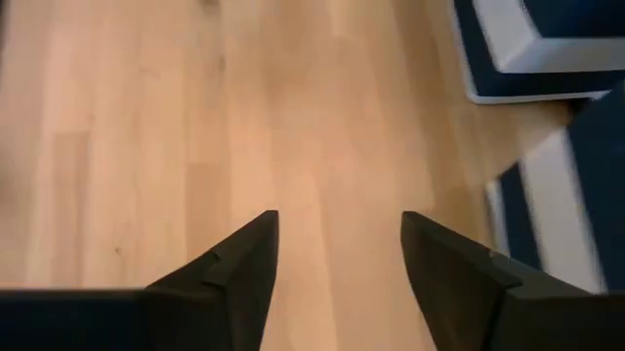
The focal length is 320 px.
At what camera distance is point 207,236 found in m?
0.329

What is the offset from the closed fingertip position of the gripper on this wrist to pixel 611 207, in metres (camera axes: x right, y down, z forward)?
(0.189, 0.002, 0.099)

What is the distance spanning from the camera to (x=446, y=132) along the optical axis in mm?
416

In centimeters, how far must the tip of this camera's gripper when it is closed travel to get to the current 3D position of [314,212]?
24.8

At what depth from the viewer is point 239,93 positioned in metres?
0.379

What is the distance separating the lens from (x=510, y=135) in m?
0.432

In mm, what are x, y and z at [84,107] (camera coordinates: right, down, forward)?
(-251, -76, 343)

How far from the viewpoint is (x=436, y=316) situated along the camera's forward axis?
0.083 metres

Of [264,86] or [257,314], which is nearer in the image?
[257,314]

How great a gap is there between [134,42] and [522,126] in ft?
1.711

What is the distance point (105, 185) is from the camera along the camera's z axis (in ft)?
1.065

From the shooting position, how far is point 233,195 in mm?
345

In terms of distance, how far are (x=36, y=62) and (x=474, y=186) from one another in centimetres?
53.5

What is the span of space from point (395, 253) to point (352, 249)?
0.052 meters

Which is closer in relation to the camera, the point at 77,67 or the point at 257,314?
the point at 257,314

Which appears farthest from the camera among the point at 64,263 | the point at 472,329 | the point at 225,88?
the point at 225,88

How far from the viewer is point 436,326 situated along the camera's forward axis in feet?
0.267

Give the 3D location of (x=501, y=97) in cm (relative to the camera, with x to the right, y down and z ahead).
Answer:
(24.2, -10.2, 40.1)

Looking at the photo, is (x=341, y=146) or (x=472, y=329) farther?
(x=341, y=146)

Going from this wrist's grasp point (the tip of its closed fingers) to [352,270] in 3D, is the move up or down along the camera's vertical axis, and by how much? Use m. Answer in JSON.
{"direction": "down", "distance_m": 0.085}

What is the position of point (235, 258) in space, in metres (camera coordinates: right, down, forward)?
(-0.017, 0.018, 0.069)

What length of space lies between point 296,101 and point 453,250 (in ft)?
1.105

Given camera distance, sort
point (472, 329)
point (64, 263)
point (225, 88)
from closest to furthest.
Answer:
point (472, 329) < point (64, 263) < point (225, 88)

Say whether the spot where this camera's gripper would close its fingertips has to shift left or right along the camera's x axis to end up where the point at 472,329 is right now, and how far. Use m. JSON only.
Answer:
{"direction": "right", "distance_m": 0.024}

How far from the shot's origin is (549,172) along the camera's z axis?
0.273 m

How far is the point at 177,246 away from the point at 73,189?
0.120 metres

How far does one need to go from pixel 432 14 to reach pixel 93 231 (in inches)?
20.52
